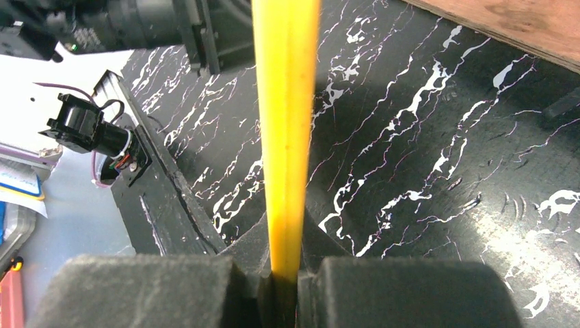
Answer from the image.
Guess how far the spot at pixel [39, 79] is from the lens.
Roughly 28.0 in.
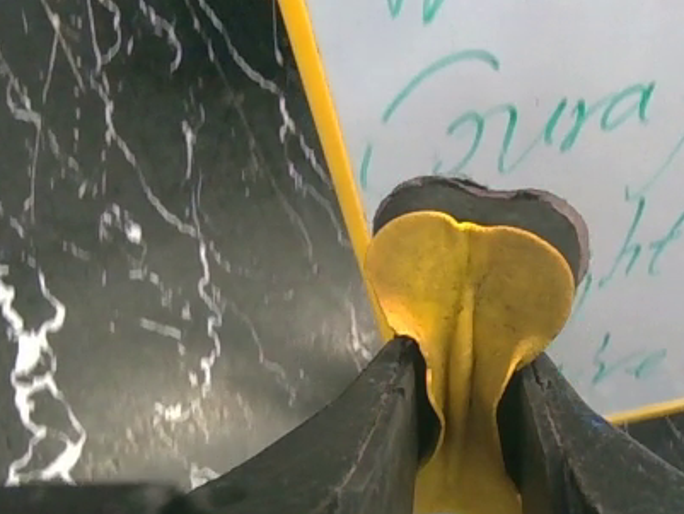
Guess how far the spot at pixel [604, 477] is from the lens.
Roughly 3.1 in.
